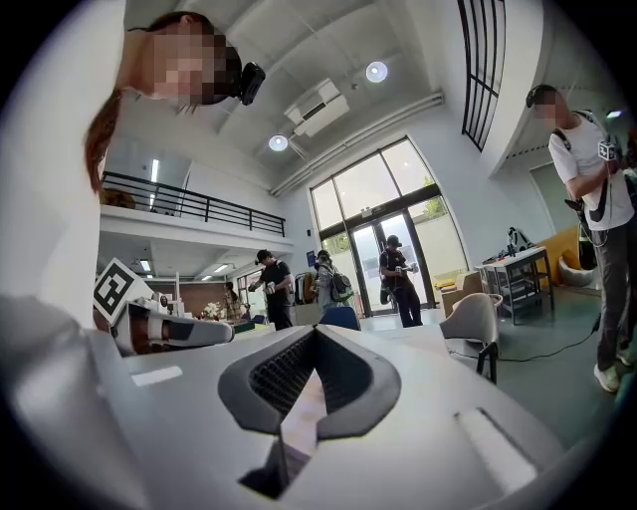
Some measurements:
Q: How much distance separates the camera from pixel x=402, y=245 (centimeters)? Tell me briefly.
A: Depth: 340 centimetres.
Q: Tell me if pixel x=223, y=230 is beyond 620 centimetres from the camera.
A: No.
Q: Which is further off, pixel x=290, y=221 or pixel x=182, y=200? Tell me briefly.
A: Probably pixel x=290, y=221.
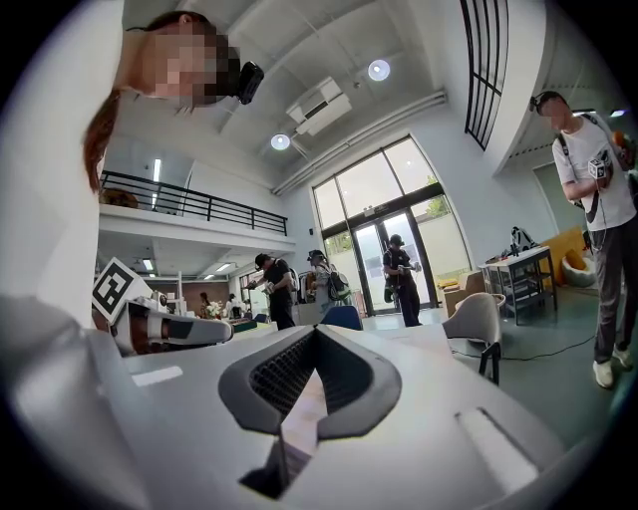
Q: How much distance separates the camera from pixel x=413, y=159 (centimeters)? Tell me briefly.
A: Depth: 326 centimetres.
Q: Tell me if pixel x=333, y=218 is beyond 900 centimetres from the camera.
A: No.
Q: Which is further off, pixel x=309, y=276 or pixel x=298, y=192? Tell me briefly.
A: Probably pixel x=298, y=192.
